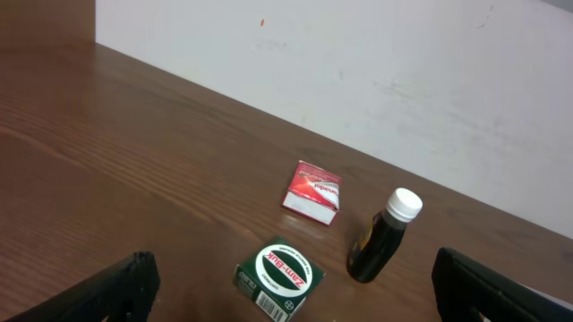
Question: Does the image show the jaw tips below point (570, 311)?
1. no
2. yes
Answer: 1

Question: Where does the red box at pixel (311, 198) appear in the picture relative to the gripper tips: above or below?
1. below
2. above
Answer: 2

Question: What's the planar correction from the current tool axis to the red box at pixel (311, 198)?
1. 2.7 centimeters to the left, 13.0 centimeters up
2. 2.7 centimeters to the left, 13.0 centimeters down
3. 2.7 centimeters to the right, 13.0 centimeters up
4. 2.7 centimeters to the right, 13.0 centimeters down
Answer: 4

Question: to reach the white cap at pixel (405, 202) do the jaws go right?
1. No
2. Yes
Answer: 2

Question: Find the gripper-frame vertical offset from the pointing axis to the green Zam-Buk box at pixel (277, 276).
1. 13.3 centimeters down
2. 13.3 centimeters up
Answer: 1

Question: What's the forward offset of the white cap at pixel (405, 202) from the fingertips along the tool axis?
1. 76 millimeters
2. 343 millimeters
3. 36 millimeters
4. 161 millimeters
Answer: 4

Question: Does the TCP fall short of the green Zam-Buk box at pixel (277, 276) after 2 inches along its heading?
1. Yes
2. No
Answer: 1

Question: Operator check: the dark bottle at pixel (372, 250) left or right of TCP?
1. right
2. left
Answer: 1

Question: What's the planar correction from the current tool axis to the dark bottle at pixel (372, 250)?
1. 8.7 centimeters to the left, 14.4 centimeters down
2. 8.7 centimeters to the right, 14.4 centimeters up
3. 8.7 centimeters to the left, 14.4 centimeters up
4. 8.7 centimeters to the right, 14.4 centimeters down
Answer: 4

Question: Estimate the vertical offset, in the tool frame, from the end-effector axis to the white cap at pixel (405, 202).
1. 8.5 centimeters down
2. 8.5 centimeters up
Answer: 1

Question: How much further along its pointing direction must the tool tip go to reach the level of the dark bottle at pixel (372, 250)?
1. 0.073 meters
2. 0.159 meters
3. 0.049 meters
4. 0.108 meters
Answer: 2

